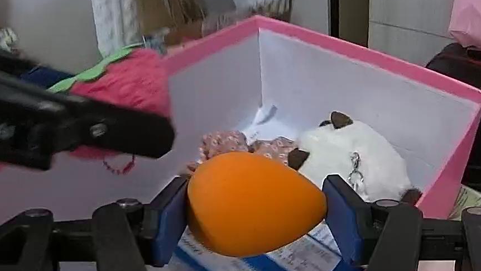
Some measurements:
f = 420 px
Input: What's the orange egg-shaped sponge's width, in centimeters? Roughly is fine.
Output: The span of the orange egg-shaped sponge from edge to edge is 4cm.
